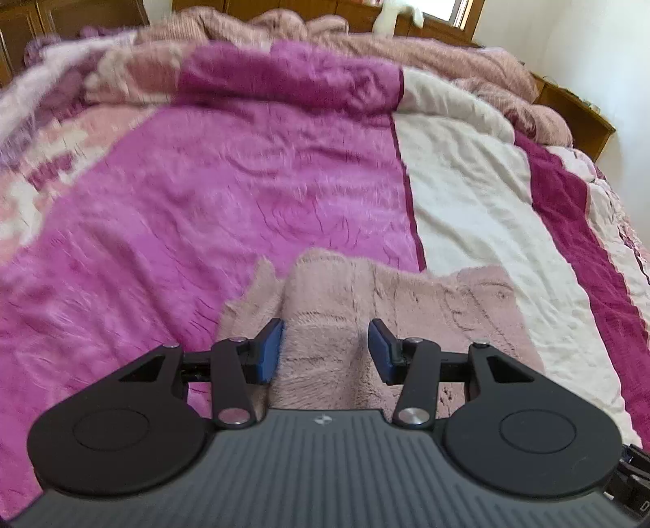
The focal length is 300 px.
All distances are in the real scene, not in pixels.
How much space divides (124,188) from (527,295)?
46.1 cm

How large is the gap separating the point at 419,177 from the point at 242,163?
235 mm

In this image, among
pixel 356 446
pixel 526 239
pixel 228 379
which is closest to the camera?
pixel 356 446

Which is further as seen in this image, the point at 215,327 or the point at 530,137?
the point at 530,137

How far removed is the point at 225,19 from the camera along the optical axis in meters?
0.565

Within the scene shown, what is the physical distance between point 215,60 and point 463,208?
439 mm

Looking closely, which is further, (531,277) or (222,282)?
(531,277)

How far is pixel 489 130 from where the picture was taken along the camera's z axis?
511mm

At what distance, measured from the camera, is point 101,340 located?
0.163m

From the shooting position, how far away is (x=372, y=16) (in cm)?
154.1

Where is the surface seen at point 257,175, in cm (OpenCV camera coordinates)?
(-7.7, -9.1, 33.4)

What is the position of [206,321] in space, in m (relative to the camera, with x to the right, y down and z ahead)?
(-0.081, 0.046, 0.194)

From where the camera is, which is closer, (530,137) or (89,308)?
(89,308)

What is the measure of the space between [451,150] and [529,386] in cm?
47.6

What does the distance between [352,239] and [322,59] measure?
0.401 m

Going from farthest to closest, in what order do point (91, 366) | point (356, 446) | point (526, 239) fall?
point (526, 239) → point (91, 366) → point (356, 446)

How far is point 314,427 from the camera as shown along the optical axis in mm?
57

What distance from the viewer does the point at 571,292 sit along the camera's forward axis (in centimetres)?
30.9

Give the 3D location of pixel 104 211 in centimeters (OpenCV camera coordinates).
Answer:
(-21.9, -4.3, 24.3)

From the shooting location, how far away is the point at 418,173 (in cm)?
40.2

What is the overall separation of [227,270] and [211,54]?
389mm

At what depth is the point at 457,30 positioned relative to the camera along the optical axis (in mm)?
1740

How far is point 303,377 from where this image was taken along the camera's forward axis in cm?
13.4
